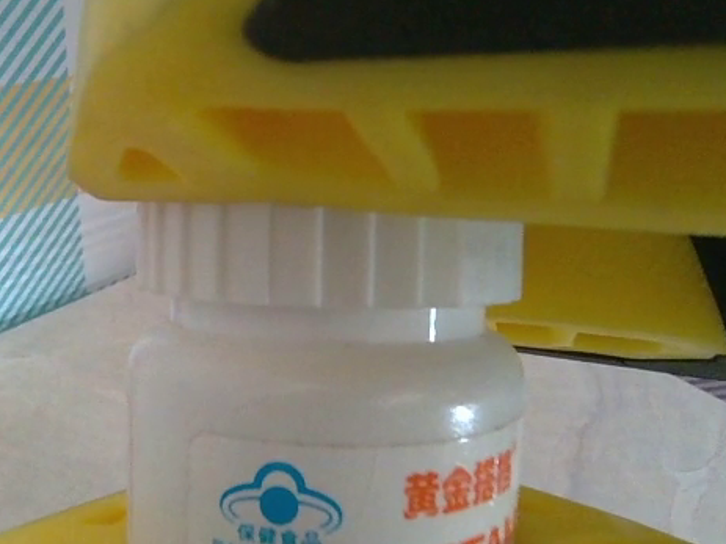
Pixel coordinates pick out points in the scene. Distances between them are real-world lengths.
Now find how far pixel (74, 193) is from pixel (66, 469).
20.1 centimeters
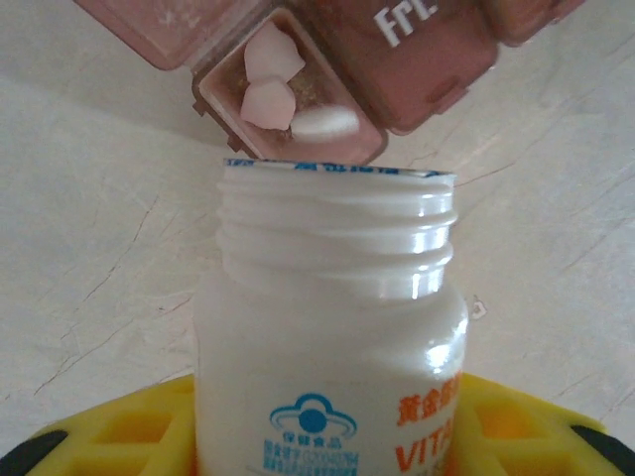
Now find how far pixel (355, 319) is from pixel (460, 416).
3.1 centimeters
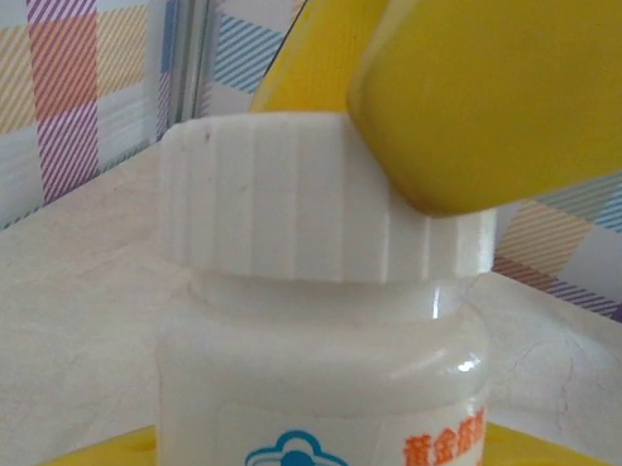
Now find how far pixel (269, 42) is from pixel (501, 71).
65.1 centimeters
